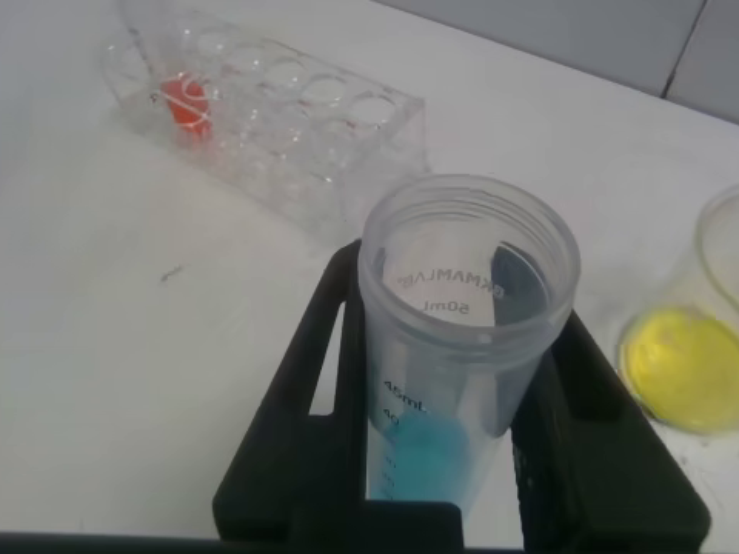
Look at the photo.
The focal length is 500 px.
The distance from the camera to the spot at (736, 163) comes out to 34.2 cm.
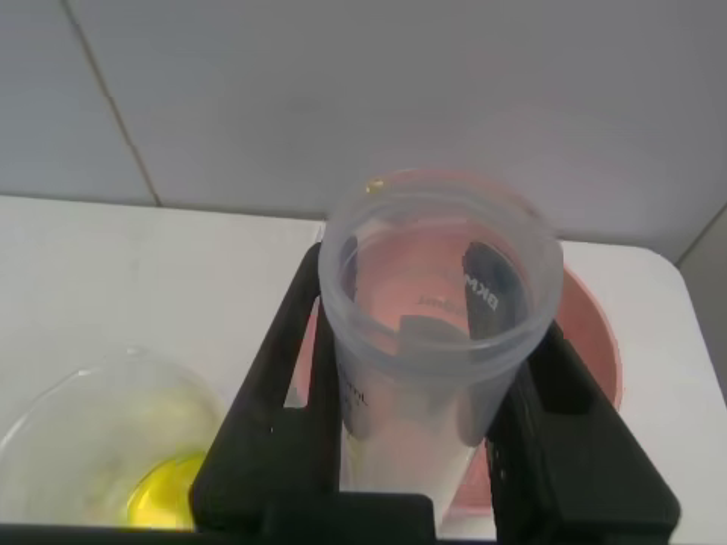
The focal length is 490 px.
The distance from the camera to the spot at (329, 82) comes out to 28.4 cm.
